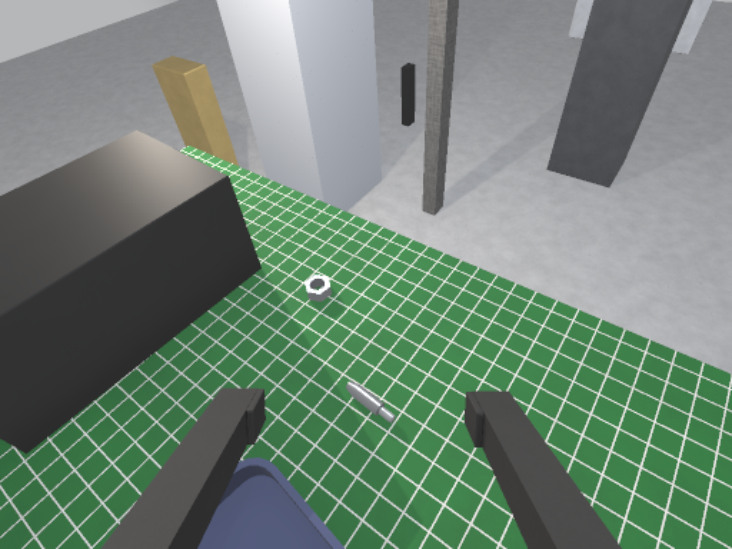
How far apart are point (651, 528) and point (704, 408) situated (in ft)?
0.29

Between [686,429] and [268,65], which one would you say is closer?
[686,429]

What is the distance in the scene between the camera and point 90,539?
243 millimetres

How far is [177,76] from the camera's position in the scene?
151.4 cm

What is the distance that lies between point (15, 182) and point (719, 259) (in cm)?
316.9

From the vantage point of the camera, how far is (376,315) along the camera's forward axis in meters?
0.34

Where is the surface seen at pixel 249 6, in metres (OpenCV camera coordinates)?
(-0.348, -0.800, 1.280)

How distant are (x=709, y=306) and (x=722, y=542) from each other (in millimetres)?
1496

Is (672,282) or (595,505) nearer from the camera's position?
(595,505)

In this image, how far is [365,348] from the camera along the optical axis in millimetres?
317

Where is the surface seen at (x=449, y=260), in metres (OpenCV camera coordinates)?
(0.073, -0.012, 0.372)

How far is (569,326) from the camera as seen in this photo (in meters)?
0.32

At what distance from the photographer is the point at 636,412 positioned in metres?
0.27

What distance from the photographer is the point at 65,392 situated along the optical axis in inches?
11.09

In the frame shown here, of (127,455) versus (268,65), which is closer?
(127,455)

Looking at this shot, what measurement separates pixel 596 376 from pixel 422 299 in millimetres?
133

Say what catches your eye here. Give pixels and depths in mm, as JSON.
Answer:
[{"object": "nut", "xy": [316, 283], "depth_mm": 359}, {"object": "box", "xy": [107, 273], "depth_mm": 270}, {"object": "plug", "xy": [369, 401], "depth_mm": 279}]

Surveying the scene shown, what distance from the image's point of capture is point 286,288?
0.36 metres
